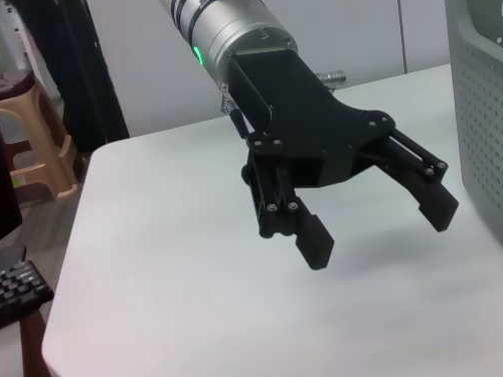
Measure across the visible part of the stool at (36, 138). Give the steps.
True size ≈ 48.8 cm
Edge pixels: (17, 70), (53, 197)
Apparent size = √((53 − 17)² + (197 − 70)²) = 132 px
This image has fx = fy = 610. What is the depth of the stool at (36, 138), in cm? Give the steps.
Distance = focal length × true size / apparent size = 610 × 48.8 / 132 = 225.5 cm
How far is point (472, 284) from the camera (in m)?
0.419
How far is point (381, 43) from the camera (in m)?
0.814
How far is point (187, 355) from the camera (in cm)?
40.4
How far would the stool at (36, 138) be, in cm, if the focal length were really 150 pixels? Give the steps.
Distance = focal length × true size / apparent size = 150 × 48.8 / 132 = 55.5 cm
